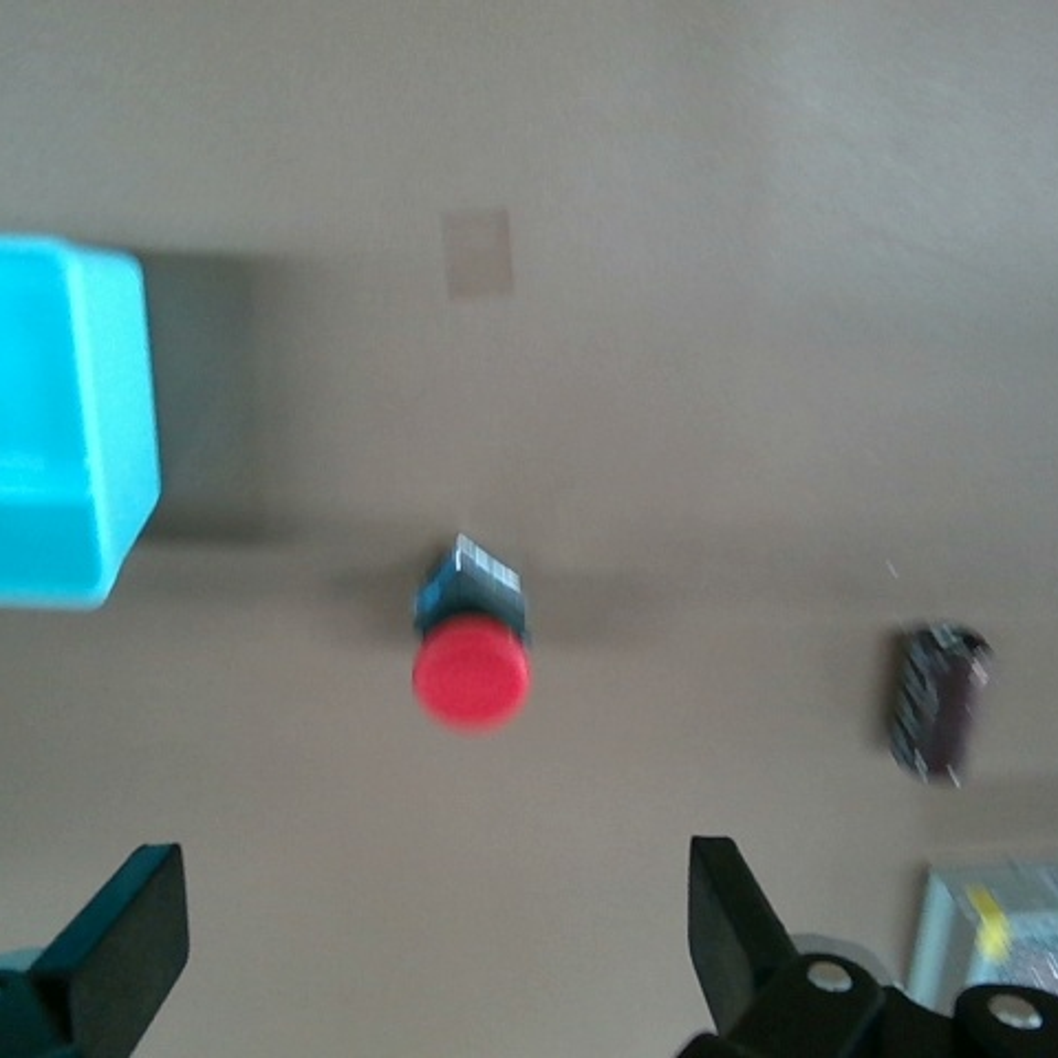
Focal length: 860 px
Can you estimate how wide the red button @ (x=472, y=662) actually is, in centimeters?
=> 3.8 centimeters
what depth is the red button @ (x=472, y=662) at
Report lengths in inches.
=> 10.9 inches
